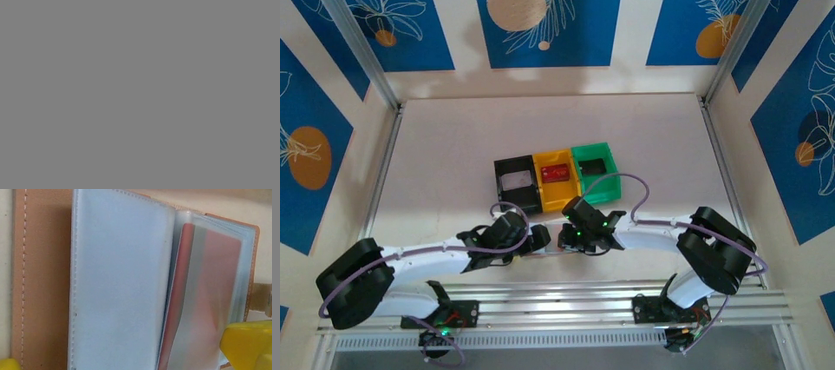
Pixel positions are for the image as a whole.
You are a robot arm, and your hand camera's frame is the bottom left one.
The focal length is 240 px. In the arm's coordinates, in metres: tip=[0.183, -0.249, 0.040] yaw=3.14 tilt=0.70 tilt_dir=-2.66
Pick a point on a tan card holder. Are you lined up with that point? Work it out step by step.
Tan card holder: pixel (41, 285)
Going straight down, the gripper lands at: (125, 362)
Gap right in the picture ≈ -0.026 m
Gap up in the picture ≈ 0.033 m
Picture right, in the arm's axes = (cos(yaw), sin(yaw)) = (cos(3.14), sin(3.14)) = (-1.000, 0.002)
Picture up, in the arm's axes = (-sin(yaw), cos(yaw)) = (-0.002, -1.000)
Move = gap right × picture right + gap up × picture up = -0.026 × (-1.000, 0.002) + 0.033 × (-0.002, -1.000) = (0.026, -0.033) m
Target = tip + move = (0.183, -0.249) + (0.026, -0.033) = (0.209, -0.282) m
Distance to move = √(0.026² + (-0.033)²) = 0.042 m
Lined up (within 0.02 m)? 0.042 ≥ 0.02, so no
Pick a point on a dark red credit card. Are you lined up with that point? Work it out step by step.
Dark red credit card: pixel (208, 285)
Going straight down, the gripper lands at: (125, 362)
Gap right in the picture ≈ 0.061 m
Gap up in the picture ≈ 0.024 m
Picture right, in the arm's axes = (cos(yaw), sin(yaw)) = (cos(3.14), sin(3.14)) = (-1.000, 0.002)
Picture up, in the arm's axes = (-sin(yaw), cos(yaw)) = (-0.002, -1.000)
Move = gap right × picture right + gap up × picture up = 0.061 × (-1.000, 0.002) + 0.024 × (-0.002, -1.000) = (-0.061, -0.024) m
Target = tip + move = (0.183, -0.249) + (-0.061, -0.024) = (0.122, -0.273) m
Distance to move = √((-0.061)² + (-0.024)²) = 0.066 m
Lined up (within 0.02 m)? 0.066 ≥ 0.02, so no
